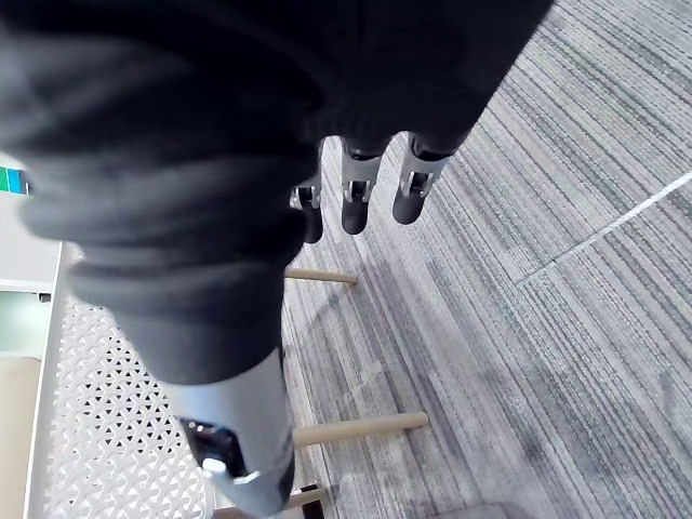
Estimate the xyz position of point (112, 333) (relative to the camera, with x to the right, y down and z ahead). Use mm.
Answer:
(-277, 77, 406)

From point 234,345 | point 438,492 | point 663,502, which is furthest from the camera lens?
point 438,492

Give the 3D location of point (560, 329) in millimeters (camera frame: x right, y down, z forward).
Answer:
(304, 79, 445)

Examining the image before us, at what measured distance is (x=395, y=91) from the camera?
7.1cm

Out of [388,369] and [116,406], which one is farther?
[388,369]

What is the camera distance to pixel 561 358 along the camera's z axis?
1.441 ft

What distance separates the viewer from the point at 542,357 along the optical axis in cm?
45.7

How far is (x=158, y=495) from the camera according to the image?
0.34 metres

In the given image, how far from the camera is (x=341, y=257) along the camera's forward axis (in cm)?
84.0

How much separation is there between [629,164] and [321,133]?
0.51 metres

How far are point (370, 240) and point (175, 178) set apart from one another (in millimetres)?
723

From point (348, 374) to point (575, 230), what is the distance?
1.744 feet

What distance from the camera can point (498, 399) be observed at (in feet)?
1.62

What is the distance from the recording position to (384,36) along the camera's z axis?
0.06m

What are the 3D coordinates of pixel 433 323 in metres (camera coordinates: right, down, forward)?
(0.176, 0.096, 0.598)

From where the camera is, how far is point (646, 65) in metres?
0.40

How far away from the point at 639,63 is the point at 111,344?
74.6cm

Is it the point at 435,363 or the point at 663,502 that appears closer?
the point at 663,502

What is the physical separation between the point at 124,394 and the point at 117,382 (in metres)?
0.02

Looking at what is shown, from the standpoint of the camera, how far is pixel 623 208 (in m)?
0.41

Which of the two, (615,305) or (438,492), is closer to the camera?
(615,305)

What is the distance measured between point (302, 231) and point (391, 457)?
2.283 ft

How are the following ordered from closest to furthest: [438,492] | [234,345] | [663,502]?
[234,345] < [663,502] < [438,492]
